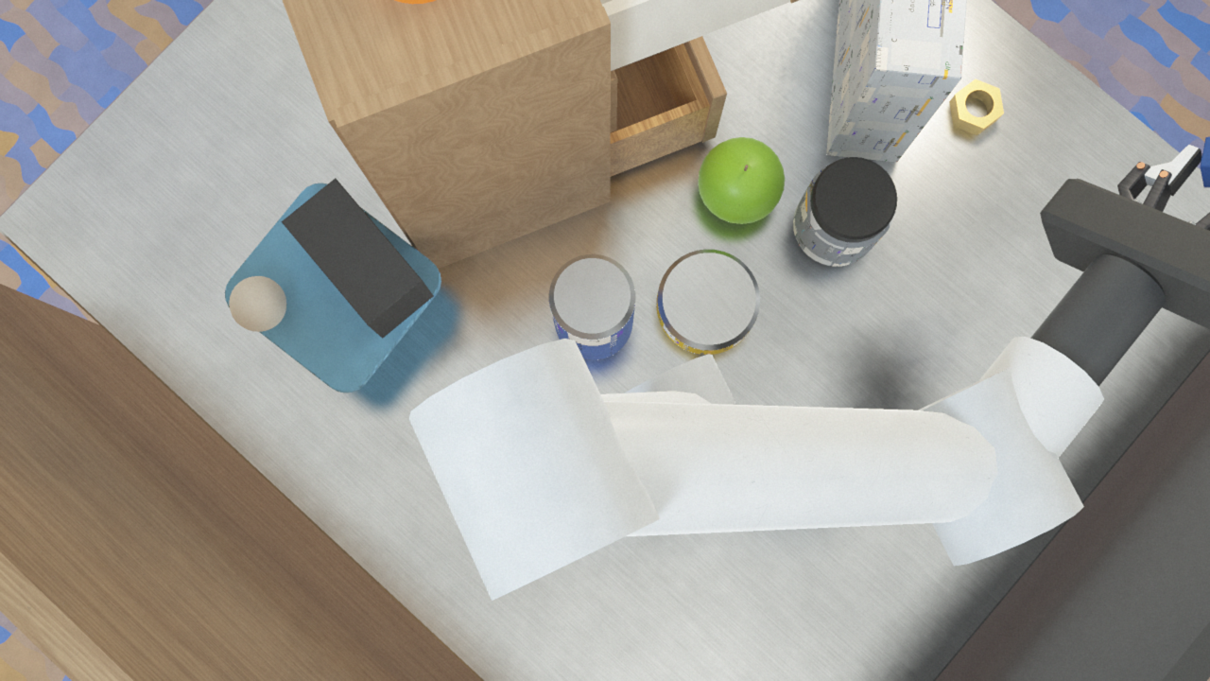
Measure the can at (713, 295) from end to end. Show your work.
Actual size ≈ 8.7 cm
Opposite edges: (670, 339), (744, 264)
Apparent size = √((744 − 670)² + (339 − 264)²) = 105 px
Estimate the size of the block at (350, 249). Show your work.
Actual size ≈ 11.4 cm
Opposite edges: (308, 199), (407, 317)
Apparent size = √((407 − 308)² + (317 − 199)²) = 154 px
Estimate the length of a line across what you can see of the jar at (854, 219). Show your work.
Actual size ≈ 7.0 cm
Opposite edges: (811, 181), (878, 241)
Apparent size = √((878 − 811)² + (241 − 181)²) = 90 px
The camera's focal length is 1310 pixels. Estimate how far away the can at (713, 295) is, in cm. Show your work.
Depth = focal length × actual size ÷ apparent size = 1310 × 8.7 ÷ 105 = 108.5 cm
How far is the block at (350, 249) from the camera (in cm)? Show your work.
Depth = focal length × actual size ÷ apparent size = 1310 × 11.4 ÷ 154 = 97.0 cm
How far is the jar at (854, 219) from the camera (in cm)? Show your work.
Depth = focal length × actual size ÷ apparent size = 1310 × 7.0 ÷ 90 = 101.9 cm
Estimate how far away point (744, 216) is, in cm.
107.4
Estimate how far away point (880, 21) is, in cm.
92.9
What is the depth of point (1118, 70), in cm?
182.2
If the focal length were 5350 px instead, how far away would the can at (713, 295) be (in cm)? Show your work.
Depth = focal length × actual size ÷ apparent size = 5350 × 8.7 ÷ 105 = 443.3 cm
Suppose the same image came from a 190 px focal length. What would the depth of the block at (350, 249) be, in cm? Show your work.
Depth = focal length × actual size ÷ apparent size = 190 × 11.4 ÷ 154 = 14.1 cm
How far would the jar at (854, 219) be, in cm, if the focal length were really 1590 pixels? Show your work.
Depth = focal length × actual size ÷ apparent size = 1590 × 7.0 ÷ 90 = 123.7 cm
